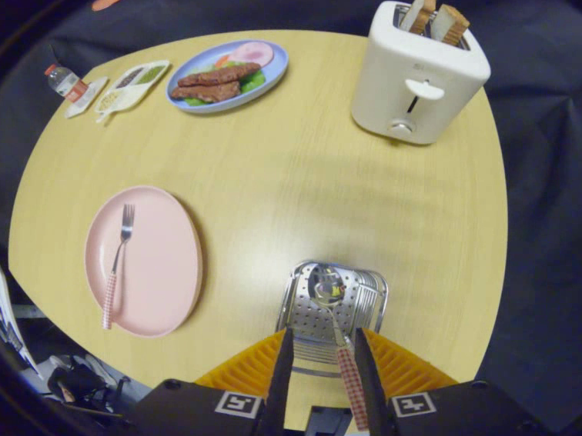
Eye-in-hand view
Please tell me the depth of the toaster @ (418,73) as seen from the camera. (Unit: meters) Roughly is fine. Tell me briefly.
The range from the camera to the toaster @ (418,73) is 0.16 m.
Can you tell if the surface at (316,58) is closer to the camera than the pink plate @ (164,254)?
Nope.
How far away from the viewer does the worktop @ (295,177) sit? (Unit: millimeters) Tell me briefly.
The worktop @ (295,177) sits 294 mm from the camera.
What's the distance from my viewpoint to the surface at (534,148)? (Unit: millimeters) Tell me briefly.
The surface at (534,148) has a depth from the camera of 442 mm.
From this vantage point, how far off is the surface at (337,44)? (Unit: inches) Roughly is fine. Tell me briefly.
The depth of the surface at (337,44) is 14 in.
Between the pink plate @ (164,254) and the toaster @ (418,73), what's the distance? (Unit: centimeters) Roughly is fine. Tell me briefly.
The vector from the pink plate @ (164,254) to the toaster @ (418,73) has a length of 35 cm.
